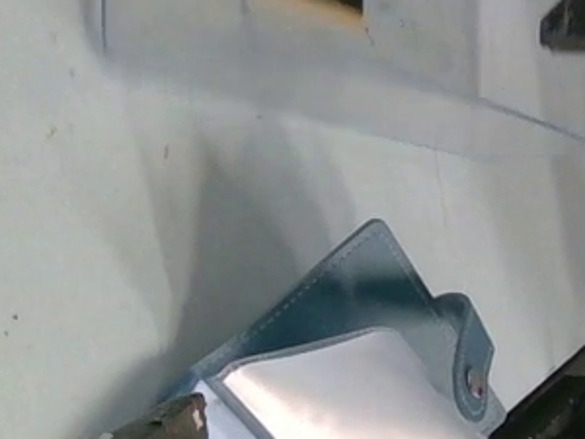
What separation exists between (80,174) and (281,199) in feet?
0.244

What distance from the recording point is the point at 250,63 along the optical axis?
0.959 ft

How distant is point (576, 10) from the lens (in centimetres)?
33.9

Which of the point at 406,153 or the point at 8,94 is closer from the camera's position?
the point at 8,94

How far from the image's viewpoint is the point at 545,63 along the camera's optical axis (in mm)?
437

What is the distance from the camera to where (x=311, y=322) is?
0.269m

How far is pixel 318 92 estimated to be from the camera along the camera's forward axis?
314 mm

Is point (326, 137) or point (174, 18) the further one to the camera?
point (326, 137)

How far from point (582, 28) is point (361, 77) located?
0.311ft

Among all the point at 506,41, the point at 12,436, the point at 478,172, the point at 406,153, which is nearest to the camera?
the point at 12,436

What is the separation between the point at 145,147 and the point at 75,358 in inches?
2.53

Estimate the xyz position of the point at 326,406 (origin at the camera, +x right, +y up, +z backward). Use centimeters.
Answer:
(1.1, -6.0, -27.0)

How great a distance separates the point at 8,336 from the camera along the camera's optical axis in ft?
0.751

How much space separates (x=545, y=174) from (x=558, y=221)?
28 mm

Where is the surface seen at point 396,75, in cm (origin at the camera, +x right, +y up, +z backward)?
(4.3, 5.8, -34.6)

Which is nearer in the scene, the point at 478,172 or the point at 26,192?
the point at 26,192

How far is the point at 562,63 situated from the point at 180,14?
0.832ft

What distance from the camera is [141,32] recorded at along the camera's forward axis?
0.865ft

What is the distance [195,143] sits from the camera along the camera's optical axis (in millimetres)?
274

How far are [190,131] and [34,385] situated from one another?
3.50 inches

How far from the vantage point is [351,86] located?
0.327m

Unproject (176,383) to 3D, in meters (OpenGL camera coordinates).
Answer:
(-0.034, -0.049, -0.260)

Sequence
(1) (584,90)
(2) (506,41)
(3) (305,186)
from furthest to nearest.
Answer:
(1) (584,90) > (2) (506,41) > (3) (305,186)
